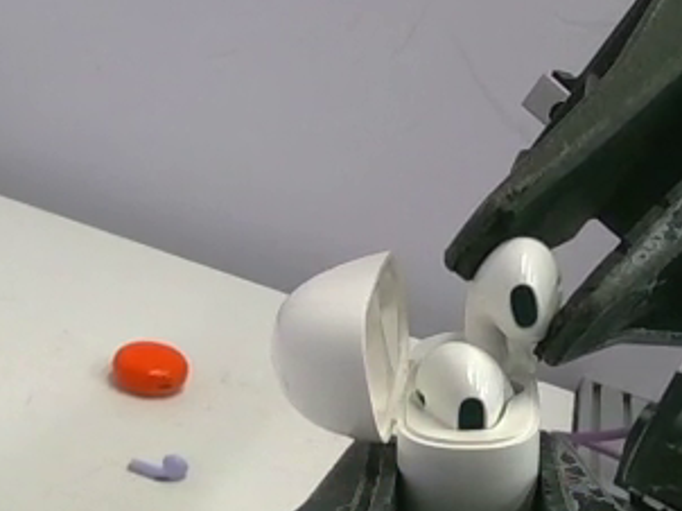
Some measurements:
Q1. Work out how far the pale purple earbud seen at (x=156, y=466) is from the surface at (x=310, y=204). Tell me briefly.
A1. roughly 14.2in

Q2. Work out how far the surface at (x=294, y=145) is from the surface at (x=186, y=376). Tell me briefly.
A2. roughly 11.1in

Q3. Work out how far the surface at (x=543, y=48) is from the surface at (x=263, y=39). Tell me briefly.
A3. roughly 9.6in

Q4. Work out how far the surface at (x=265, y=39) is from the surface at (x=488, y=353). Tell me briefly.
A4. roughly 28.2in

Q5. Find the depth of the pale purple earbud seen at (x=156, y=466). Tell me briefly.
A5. Close to 20.8in.

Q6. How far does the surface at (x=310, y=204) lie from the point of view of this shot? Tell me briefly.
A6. Roughly 32.9in from the viewpoint.

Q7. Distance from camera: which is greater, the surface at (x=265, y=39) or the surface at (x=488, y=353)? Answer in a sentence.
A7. The surface at (x=265, y=39), it's more distant.

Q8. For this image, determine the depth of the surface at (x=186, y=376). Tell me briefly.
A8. Close to 24.3in.

